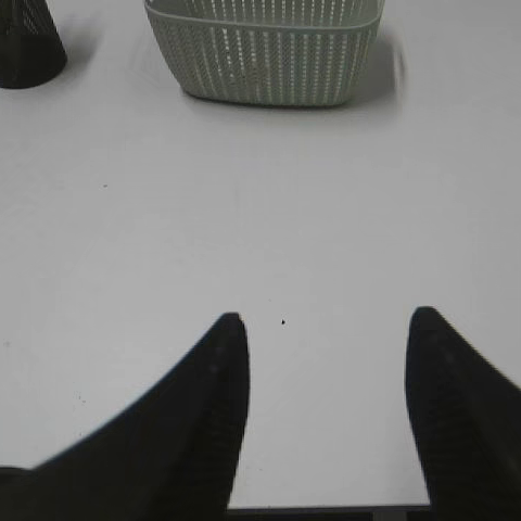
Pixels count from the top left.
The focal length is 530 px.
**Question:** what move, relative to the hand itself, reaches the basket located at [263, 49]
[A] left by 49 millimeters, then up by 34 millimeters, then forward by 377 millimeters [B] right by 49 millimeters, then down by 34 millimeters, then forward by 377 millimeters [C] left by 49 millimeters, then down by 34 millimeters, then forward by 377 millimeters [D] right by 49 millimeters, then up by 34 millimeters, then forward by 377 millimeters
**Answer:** A

